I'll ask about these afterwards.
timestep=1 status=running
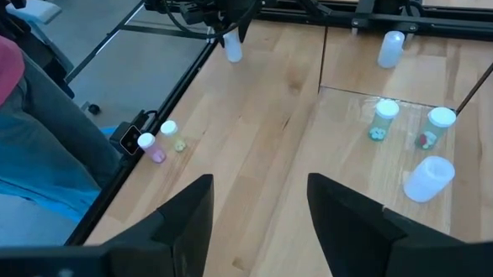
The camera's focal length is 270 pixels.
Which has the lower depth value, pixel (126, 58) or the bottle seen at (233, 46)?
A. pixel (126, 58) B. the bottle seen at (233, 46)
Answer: B
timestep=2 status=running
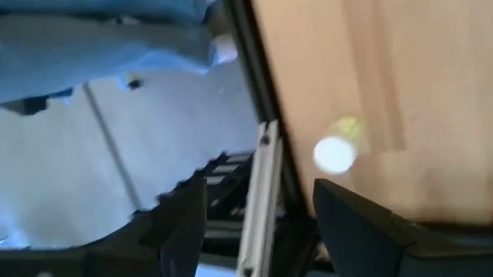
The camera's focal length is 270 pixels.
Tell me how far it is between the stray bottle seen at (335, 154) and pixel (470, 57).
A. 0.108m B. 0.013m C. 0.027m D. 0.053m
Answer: A
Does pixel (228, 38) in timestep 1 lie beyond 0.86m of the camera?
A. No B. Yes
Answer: A
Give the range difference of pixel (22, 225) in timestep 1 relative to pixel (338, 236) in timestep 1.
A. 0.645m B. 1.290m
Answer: B
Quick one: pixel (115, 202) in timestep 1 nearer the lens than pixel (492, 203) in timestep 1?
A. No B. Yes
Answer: A
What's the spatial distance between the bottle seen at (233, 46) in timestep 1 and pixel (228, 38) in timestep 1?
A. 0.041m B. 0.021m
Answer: B
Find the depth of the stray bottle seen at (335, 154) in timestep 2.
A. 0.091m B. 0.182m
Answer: B
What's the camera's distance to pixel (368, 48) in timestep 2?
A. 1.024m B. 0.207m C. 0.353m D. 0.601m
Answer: B
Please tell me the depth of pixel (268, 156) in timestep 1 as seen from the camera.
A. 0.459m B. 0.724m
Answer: A
